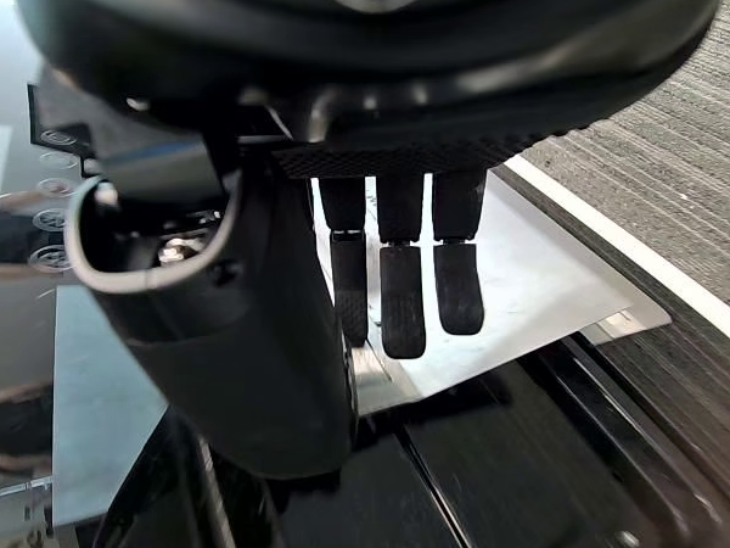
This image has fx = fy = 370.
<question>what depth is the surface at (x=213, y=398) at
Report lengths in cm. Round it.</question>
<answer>7 centimeters.</answer>
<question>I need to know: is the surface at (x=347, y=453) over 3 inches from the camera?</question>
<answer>Yep.</answer>
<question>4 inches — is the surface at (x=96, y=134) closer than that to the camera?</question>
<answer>Yep.</answer>
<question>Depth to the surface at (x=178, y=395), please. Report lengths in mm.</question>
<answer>66 millimeters.</answer>
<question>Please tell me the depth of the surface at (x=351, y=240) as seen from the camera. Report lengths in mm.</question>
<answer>140 millimeters.</answer>
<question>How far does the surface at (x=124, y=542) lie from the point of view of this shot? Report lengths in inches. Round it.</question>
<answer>5 inches.</answer>
